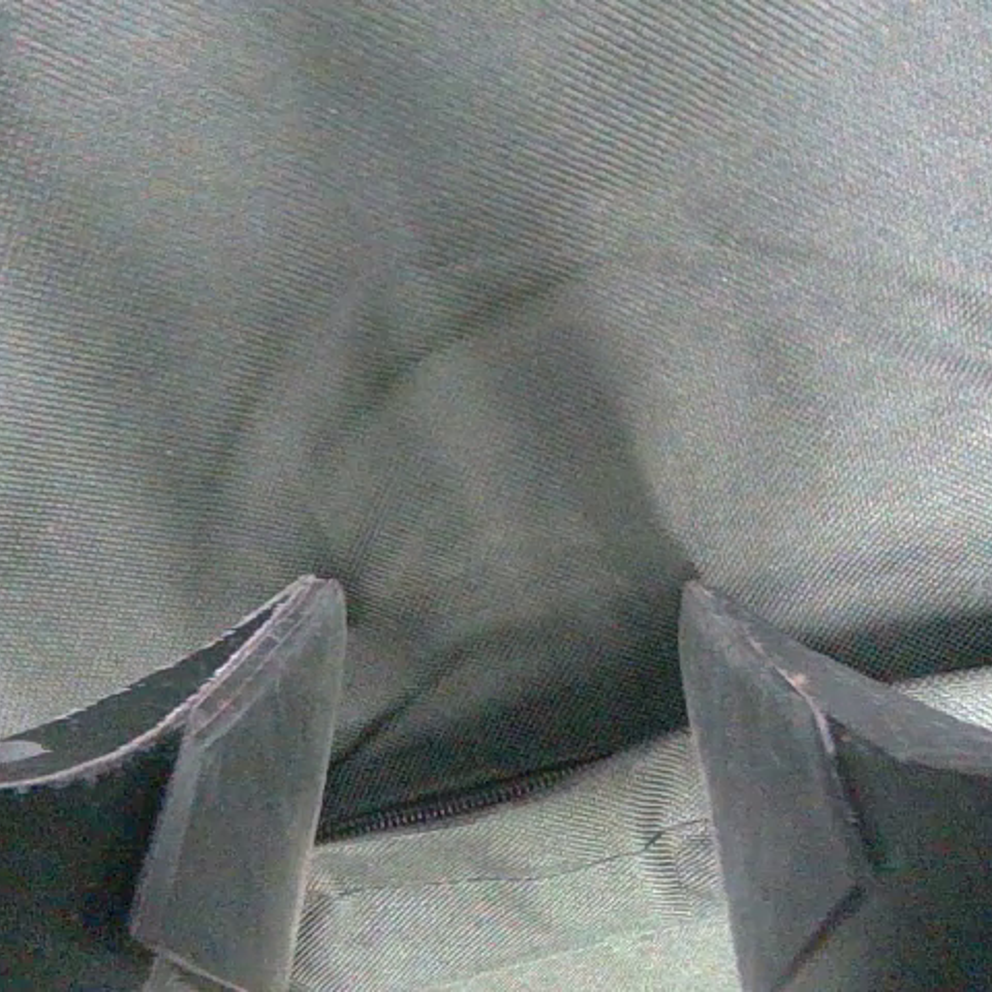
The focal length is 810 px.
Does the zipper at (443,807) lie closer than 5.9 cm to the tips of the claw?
yes

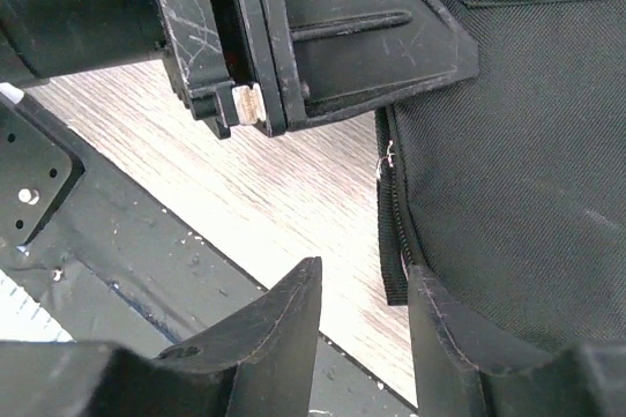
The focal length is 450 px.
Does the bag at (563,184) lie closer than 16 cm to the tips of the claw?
yes

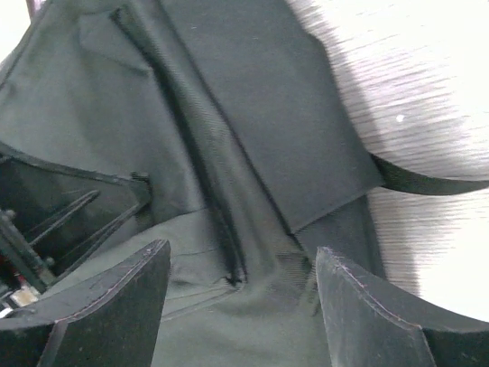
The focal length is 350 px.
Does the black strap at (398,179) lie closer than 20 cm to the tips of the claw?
yes

